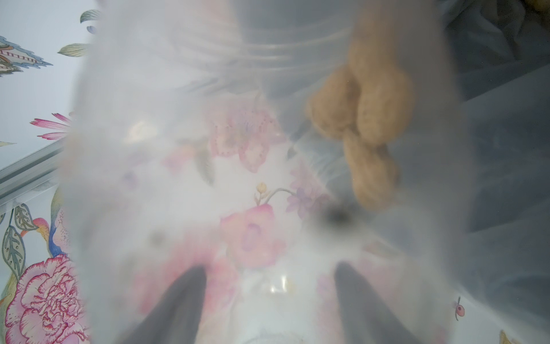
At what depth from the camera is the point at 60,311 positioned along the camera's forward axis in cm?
29.6

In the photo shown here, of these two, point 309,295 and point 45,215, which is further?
point 45,215

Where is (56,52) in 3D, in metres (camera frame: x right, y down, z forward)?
(-0.273, -0.136, 0.243)

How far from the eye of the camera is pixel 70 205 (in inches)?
10.80

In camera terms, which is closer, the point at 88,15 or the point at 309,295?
the point at 309,295

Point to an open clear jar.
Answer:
(194, 134)

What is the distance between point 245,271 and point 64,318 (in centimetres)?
33.2

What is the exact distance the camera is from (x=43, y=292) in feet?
0.989

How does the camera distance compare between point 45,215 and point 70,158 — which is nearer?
point 70,158

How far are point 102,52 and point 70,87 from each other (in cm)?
11.5

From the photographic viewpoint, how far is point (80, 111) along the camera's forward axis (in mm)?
282

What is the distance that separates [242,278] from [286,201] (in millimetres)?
82

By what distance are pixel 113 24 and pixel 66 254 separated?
343mm

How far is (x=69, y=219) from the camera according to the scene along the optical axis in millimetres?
328

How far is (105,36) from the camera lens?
0.691ft

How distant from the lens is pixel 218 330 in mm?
59

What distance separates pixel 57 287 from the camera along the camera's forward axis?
30.4cm

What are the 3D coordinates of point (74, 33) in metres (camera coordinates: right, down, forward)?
(-0.246, -0.155, 0.238)
